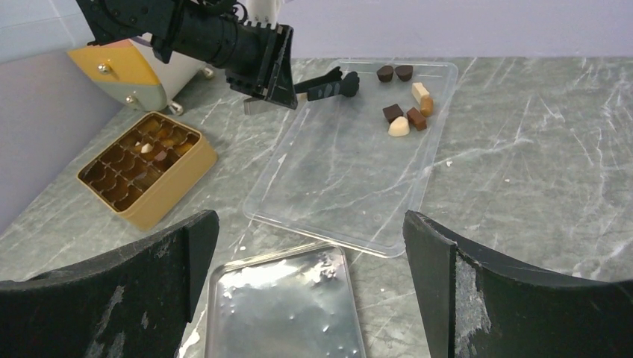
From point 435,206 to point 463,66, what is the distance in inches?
11.78

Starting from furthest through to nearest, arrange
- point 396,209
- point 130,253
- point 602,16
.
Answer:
point 602,16, point 396,209, point 130,253

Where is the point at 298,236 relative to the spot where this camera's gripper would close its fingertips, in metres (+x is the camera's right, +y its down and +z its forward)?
(-0.028, 0.063, 0.298)

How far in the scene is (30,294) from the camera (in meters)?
0.055

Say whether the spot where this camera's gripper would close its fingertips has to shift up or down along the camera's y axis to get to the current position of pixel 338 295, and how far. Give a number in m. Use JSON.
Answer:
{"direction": "down", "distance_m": 0.122}

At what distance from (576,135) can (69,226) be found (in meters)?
0.826

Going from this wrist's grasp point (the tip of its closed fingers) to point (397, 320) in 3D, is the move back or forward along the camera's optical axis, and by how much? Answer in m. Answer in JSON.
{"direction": "forward", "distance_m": 0.204}

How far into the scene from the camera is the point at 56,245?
1.825 feet

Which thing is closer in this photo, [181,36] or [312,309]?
[181,36]

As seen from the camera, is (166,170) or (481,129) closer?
(481,129)

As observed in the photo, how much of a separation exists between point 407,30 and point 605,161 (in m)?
0.373

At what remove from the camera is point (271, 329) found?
38.0 centimetres

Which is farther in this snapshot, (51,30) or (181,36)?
(181,36)

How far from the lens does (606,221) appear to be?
0.361m

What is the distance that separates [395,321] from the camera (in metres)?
0.352

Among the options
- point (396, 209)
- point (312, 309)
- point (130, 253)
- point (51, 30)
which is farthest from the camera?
point (396, 209)

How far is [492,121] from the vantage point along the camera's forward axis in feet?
1.593

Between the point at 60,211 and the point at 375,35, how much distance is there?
27.11 inches

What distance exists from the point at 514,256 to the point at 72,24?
0.487 m

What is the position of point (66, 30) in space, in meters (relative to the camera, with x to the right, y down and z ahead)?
(-0.212, -0.122, 0.266)

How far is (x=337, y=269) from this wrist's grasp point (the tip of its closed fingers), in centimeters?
27.4

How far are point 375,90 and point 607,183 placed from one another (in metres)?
0.361

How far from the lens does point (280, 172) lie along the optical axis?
1.736ft

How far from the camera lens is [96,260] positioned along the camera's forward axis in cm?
8.6

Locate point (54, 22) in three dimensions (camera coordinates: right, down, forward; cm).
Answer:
(-21.6, -12.6, 25.9)

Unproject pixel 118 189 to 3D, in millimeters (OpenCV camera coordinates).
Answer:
(-339, 19, 534)

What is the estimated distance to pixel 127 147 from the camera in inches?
23.63
